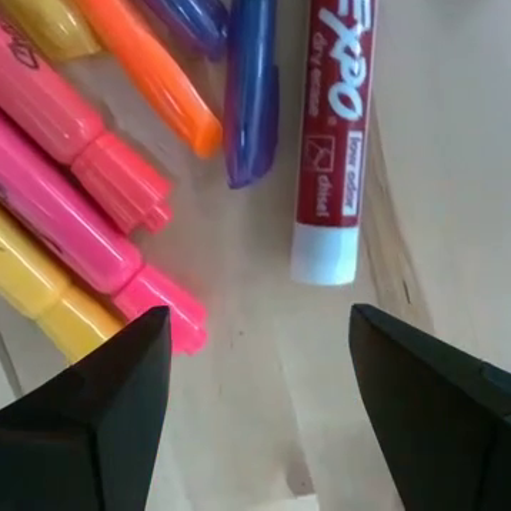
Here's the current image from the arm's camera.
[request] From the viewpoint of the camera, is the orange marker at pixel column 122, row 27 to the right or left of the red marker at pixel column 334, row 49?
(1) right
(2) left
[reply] (2) left
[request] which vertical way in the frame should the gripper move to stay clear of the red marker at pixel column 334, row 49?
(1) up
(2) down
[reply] (2) down
